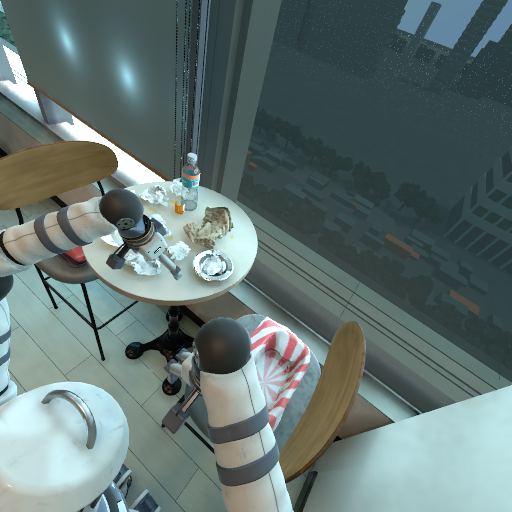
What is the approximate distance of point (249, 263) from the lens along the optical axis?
36.66 inches

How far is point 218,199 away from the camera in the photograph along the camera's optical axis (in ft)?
3.711

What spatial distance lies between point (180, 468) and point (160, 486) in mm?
107

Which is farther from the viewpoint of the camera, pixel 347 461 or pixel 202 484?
pixel 202 484

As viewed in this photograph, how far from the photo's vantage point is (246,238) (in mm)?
1012

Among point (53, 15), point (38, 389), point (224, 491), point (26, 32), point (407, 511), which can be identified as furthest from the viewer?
point (26, 32)

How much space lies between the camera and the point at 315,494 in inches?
49.59

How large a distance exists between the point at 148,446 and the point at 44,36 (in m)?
2.206

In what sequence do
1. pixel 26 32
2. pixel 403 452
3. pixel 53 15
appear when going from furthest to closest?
pixel 26 32 > pixel 53 15 > pixel 403 452

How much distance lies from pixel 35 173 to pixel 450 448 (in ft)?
5.905

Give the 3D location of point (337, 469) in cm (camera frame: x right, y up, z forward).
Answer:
(38.1, -99.7, 122.6)

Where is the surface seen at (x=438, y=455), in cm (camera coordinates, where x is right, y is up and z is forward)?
(52.9, -57.8, 76.1)

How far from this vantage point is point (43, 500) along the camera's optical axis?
23.0 centimetres

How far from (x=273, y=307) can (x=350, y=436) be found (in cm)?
83.6

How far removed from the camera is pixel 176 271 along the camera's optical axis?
59.9 cm

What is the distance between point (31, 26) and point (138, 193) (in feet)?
4.144

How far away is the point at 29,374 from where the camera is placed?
144.7 cm

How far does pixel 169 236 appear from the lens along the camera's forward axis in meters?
0.926

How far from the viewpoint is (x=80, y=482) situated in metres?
0.250

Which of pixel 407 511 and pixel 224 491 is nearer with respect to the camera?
pixel 224 491

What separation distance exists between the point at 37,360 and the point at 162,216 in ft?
4.184

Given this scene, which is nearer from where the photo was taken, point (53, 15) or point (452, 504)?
point (452, 504)

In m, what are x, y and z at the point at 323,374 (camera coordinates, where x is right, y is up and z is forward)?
(0.244, -0.429, 0.951)
